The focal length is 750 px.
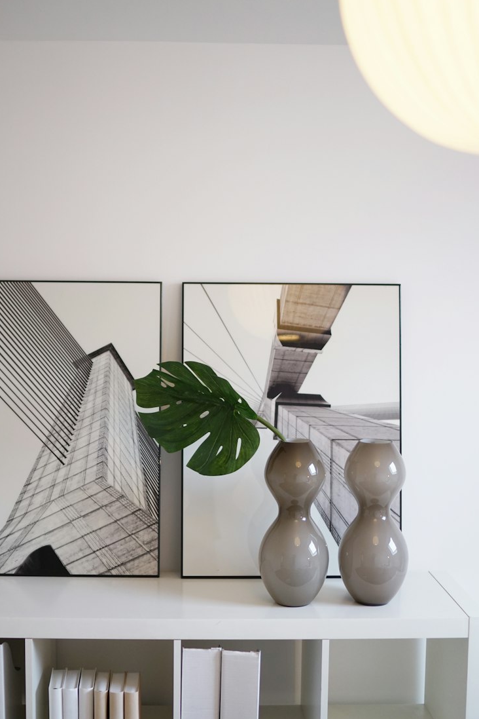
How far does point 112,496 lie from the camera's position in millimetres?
2044

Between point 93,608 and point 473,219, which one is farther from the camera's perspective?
point 473,219

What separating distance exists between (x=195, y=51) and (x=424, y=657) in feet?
5.98

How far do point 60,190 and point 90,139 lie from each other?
16cm

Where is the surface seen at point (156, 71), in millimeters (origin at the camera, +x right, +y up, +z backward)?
(-231, 794, -2057)

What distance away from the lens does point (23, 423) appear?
203cm

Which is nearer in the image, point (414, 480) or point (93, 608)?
point (93, 608)

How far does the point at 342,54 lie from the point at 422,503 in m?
1.27

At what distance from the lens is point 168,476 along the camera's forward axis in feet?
6.86

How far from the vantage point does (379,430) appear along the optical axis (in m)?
2.08

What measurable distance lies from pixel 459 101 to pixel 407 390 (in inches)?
61.3

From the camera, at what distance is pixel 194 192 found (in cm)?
208

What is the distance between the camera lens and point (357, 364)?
2084mm

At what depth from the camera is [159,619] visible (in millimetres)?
1733

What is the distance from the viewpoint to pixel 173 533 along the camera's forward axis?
2.10m

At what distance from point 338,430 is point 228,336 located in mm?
401

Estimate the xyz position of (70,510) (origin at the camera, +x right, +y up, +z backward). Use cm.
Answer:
(-47, -42, -203)

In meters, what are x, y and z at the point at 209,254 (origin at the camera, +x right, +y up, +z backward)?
(-0.09, 0.29, -2.08)

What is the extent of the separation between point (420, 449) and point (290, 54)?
1155mm

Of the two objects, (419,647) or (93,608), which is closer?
(93,608)

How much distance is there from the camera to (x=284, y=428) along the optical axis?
6.78 feet
